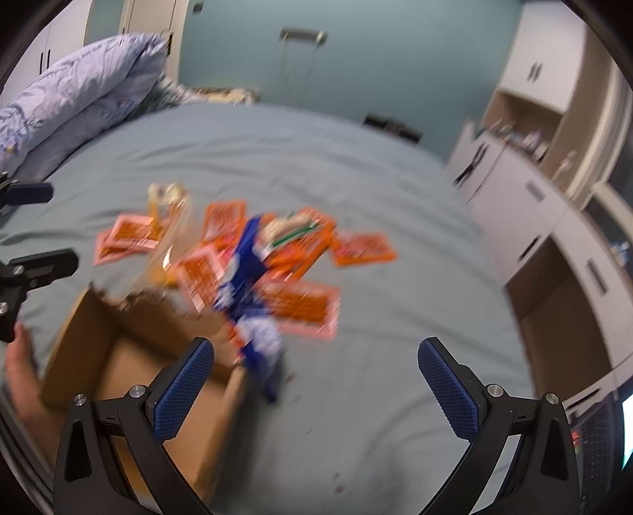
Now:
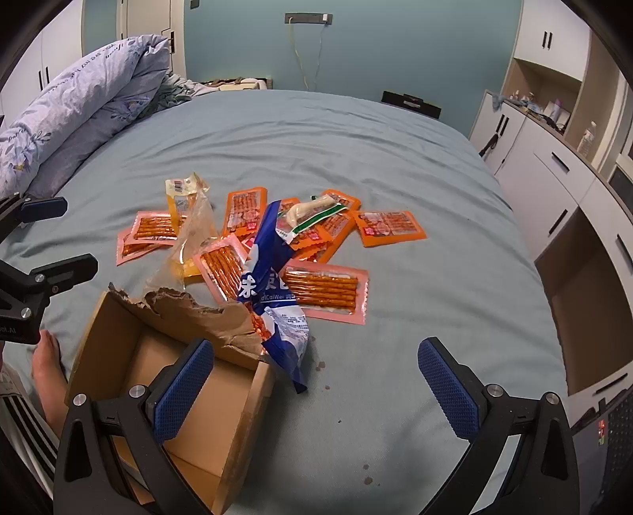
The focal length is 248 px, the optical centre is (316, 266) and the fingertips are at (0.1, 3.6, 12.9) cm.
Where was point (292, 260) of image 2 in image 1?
[266, 275]
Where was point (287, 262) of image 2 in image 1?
[261, 276]
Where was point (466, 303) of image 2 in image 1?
[433, 323]
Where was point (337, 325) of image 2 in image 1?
[306, 340]
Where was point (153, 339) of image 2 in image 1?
[127, 343]
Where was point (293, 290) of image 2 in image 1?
[265, 304]
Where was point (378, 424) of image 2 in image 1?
[348, 434]
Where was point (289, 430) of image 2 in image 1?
[260, 438]
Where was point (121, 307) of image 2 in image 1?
[99, 308]
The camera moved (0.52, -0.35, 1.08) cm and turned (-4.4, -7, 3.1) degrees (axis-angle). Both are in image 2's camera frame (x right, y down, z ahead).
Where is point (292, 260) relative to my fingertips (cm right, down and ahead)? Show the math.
Same point in image 1: (266, 275)
Lens distortion: small
Corrected for the turn = (266, 275) rotated by (4.4, 7, -3.1) degrees = (297, 258)
Disparity in x = 297 − 292 = 5 px, too small to triangulate
Depth ≈ 30.3 cm
Right of the camera = (x − centre x) × depth ÷ focal length = (292 − 316) × 30.3 ÷ 248 = -2.9 cm
Down from the camera = (y − centre y) × depth ÷ focal length = (260 − 266) × 30.3 ÷ 248 = -0.7 cm
Offset = (right, down, depth) − fingertips = (-2.9, -0.7, 30.3) − (0.1, 3.6, 12.9) = (-3.0, -4.3, 17.4) cm
If I closed now, would that point be between the fingertips? no
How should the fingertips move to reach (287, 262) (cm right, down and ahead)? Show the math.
Same point in image 1: (261, 276)
Lens distortion: small
Corrected for the turn = (261, 276) rotated by (4.4, 7, -3.1) degrees = (292, 259)
Disparity in x = 292 − 287 = 5 px, too small to triangulate
Depth ≈ 29.9 cm
Right of the camera = (x − centre x) × depth ÷ focal length = (287 − 316) × 29.9 ÷ 248 = -3.5 cm
Down from the camera = (y − centre y) × depth ÷ focal length = (262 − 266) × 29.9 ÷ 248 = -0.5 cm
Offset = (right, down, depth) − fingertips = (-3.5, -0.5, 29.9) − (0.1, 3.6, 12.9) = (-3.6, -4.1, 17.0) cm
If I closed now, would that point be between the fingertips? no
